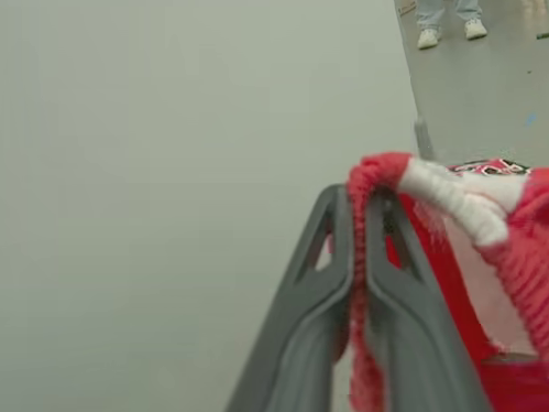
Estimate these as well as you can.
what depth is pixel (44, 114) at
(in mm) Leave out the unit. 645
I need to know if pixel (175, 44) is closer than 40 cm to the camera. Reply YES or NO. NO
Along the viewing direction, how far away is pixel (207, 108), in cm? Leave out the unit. 79.7
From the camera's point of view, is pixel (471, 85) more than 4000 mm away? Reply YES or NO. NO
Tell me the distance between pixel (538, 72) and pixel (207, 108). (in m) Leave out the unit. 1.961
